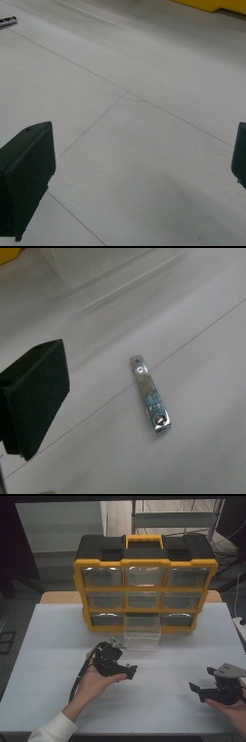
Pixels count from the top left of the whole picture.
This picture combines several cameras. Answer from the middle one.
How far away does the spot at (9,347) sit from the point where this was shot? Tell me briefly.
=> Roughly 0.175 m.
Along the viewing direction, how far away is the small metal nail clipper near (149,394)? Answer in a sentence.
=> The small metal nail clipper near (149,394) sits about 0.158 m away.
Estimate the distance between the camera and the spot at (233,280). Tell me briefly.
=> I'd estimate 0.194 m.
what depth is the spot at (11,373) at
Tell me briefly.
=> Estimated at 0.075 m.
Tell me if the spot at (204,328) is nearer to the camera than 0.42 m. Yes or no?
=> Yes.
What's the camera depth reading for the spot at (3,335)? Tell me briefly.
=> I'd estimate 0.178 m.
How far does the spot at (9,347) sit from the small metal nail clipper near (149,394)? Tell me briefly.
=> That's roughly 0.110 m.
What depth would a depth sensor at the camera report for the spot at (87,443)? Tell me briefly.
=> 0.152 m.
